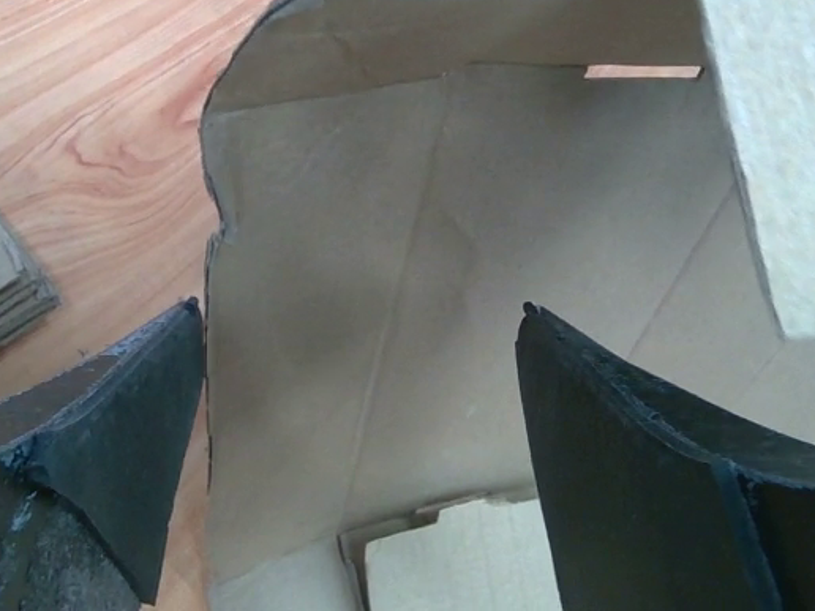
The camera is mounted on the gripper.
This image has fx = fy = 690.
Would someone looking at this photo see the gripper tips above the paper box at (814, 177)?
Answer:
No.
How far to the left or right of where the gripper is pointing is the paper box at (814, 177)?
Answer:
From here, 0.061 m right.
